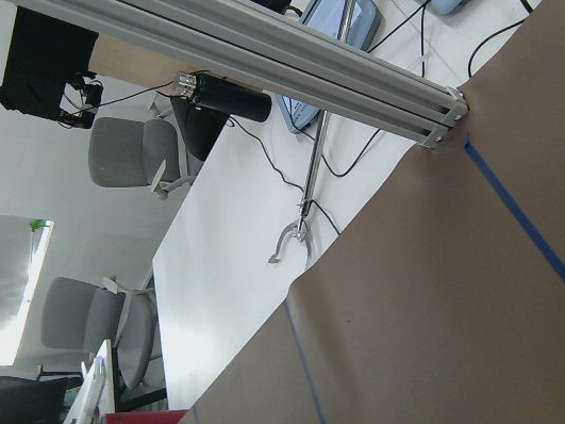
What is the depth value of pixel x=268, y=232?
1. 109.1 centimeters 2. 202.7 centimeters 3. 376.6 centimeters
1
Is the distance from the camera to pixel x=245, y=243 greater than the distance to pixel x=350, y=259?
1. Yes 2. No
1
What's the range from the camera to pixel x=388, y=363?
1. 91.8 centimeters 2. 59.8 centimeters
2
